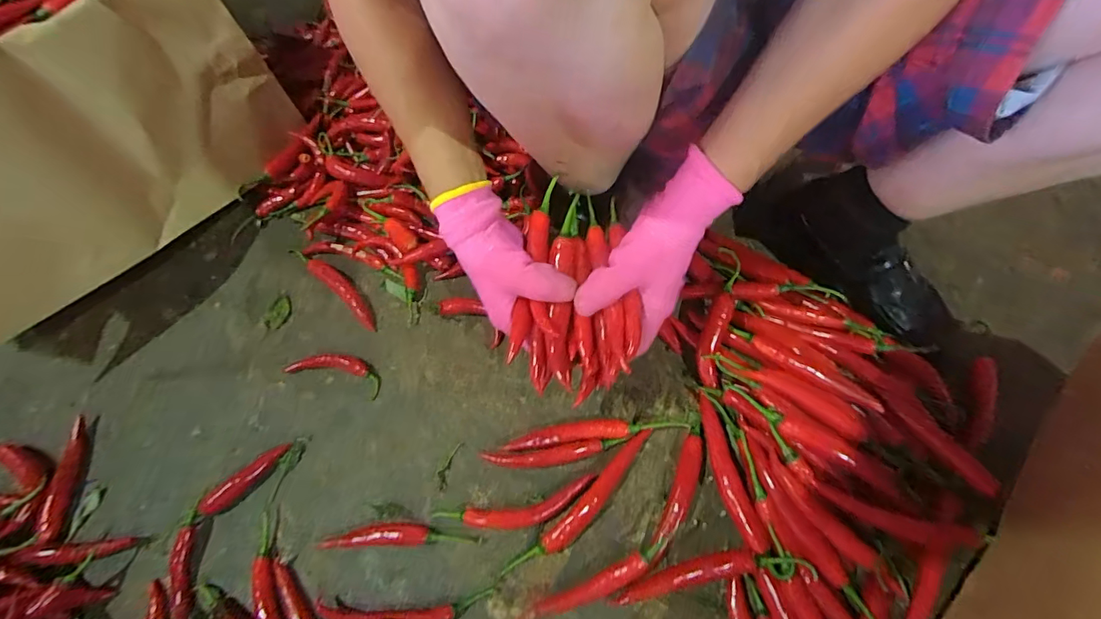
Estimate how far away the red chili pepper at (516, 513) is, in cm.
44.3
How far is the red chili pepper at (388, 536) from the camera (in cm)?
43.5
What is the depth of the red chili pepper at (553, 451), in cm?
46.4
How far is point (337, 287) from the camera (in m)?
0.543
